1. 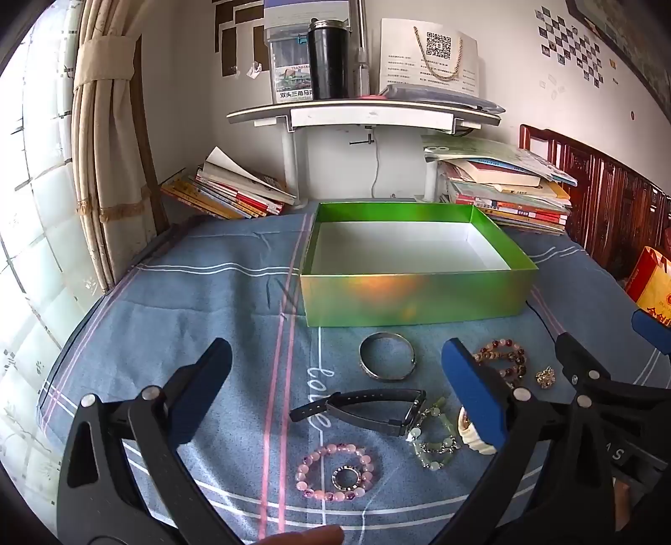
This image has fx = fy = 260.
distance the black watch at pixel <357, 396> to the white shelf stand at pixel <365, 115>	13.9 in.
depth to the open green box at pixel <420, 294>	10.0 in.
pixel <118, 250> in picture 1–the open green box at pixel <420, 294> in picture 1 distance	20.5 in.
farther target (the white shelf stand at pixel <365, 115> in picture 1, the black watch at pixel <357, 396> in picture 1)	The white shelf stand.
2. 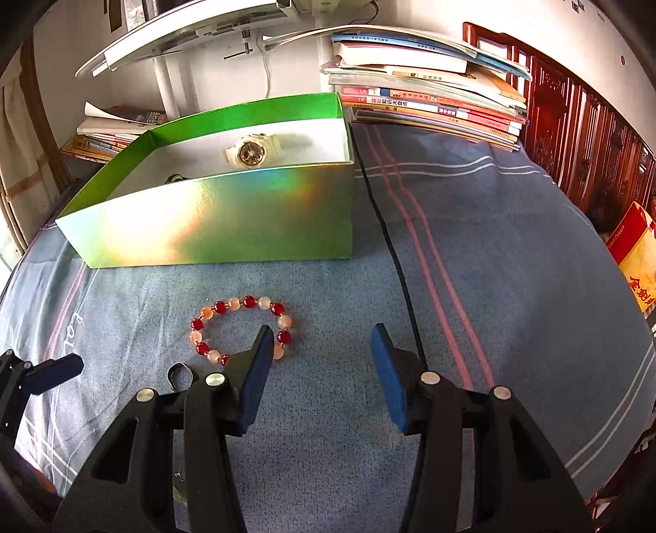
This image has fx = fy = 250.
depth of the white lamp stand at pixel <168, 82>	13.9 in.
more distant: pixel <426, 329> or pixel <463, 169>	Pixel <463, 169>.
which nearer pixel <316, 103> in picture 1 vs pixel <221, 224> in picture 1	Pixel <316, 103> in picture 1.
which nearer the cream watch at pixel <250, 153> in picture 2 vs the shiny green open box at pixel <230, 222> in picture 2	The shiny green open box.
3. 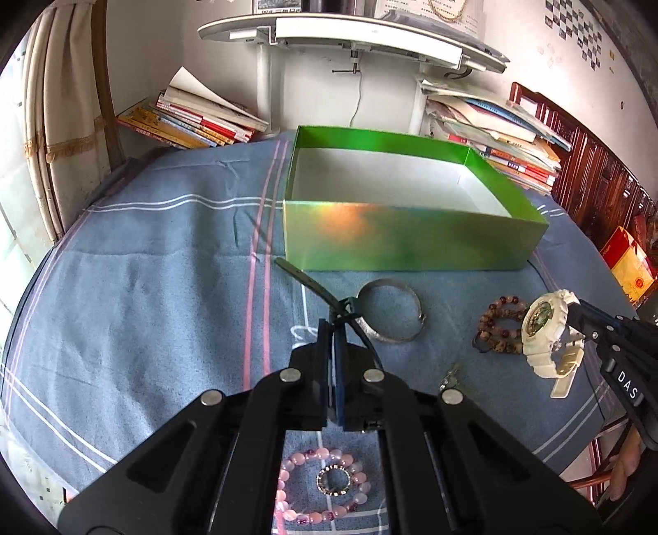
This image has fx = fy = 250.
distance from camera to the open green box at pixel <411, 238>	8.0 in.
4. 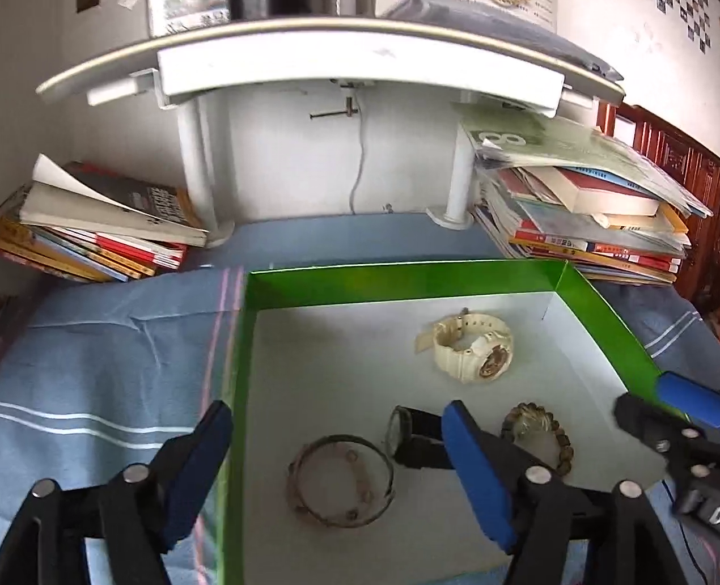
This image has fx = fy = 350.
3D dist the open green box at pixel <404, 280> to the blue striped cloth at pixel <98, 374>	10.8 in.
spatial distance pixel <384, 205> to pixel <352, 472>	16.7 in.
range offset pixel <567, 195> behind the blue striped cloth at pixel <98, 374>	1.9 in.
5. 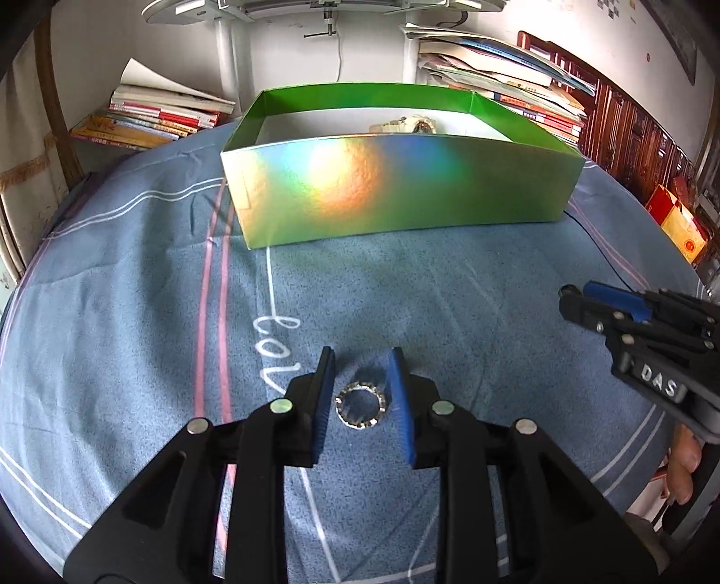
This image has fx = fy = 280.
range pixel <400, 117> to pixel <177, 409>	14.4 in.
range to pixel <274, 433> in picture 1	7.1 in.
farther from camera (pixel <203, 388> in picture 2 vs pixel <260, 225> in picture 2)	Pixel <260, 225> in picture 2.
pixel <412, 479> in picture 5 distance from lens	3.7 in.
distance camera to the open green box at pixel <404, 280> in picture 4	10.3 in.
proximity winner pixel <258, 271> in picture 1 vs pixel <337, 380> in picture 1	Pixel <337, 380> in picture 1.
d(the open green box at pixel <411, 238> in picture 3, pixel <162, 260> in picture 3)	9.6 in.
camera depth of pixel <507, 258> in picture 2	6.5 in.
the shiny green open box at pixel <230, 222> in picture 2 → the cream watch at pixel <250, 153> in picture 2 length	5.8 in.
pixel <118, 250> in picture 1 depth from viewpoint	14.4 in.
